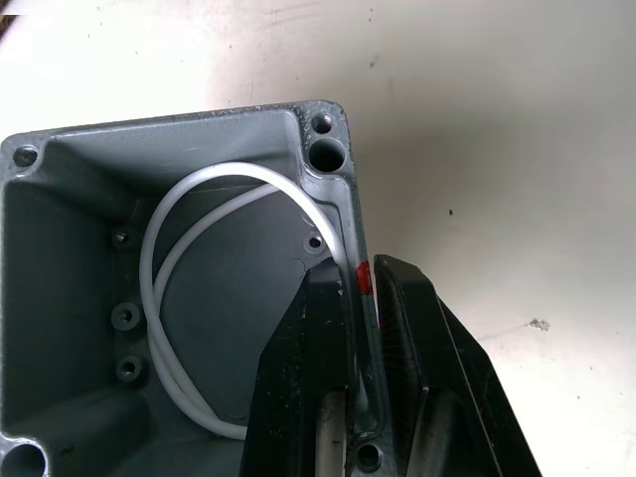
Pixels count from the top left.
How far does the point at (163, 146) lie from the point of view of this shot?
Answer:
about 9.5 cm
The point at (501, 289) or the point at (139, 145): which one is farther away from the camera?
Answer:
the point at (501, 289)
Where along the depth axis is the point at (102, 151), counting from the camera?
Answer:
about 9.3 cm
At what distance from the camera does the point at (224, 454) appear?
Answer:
about 10.2 cm
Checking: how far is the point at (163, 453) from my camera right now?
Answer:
about 10.5 cm
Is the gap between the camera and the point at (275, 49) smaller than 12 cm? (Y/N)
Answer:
N
